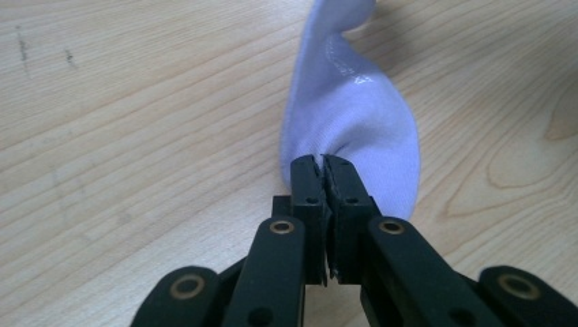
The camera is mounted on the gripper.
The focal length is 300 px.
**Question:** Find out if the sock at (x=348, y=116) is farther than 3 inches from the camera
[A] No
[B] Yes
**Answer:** [B]

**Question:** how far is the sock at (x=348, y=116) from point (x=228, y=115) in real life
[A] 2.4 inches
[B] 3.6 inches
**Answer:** [A]

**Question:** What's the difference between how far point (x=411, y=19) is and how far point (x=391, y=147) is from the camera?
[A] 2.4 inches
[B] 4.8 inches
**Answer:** [A]

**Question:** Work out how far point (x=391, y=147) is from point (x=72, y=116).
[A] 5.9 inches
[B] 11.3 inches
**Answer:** [A]

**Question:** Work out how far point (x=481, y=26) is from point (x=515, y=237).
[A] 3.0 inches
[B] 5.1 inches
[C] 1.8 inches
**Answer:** [B]

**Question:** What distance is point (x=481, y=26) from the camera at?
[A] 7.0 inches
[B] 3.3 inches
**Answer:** [A]

